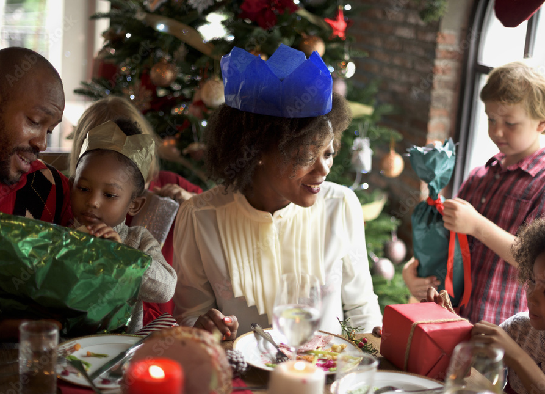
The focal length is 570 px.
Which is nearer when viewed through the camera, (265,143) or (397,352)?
(397,352)

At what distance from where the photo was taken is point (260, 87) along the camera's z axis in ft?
5.66

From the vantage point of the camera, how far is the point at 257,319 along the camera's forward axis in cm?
175

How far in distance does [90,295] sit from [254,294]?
684 mm

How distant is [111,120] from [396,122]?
255 cm

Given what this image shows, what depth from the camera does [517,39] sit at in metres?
3.05

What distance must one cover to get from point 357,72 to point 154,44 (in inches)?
75.5

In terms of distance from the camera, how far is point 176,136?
10.7 ft

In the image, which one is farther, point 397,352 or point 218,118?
point 218,118

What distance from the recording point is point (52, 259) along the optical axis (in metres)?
1.11

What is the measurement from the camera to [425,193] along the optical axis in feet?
11.7

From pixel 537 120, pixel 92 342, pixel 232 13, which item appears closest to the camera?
pixel 92 342

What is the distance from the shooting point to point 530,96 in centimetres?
205

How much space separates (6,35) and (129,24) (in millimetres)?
4265

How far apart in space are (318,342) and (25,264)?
0.66 m

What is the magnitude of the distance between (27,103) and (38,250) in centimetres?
59

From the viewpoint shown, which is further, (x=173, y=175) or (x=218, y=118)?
(x=173, y=175)

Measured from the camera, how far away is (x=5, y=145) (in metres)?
1.55

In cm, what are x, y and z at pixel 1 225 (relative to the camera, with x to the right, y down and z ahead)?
(-51, 5, 109)

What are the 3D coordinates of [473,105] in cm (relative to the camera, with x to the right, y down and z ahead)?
(122, -56, 345)

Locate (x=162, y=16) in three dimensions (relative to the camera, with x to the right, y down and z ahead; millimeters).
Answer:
(-578, -951, 3010)

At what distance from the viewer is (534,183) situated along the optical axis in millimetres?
2057

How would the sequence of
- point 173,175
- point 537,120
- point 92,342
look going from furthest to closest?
point 173,175, point 537,120, point 92,342
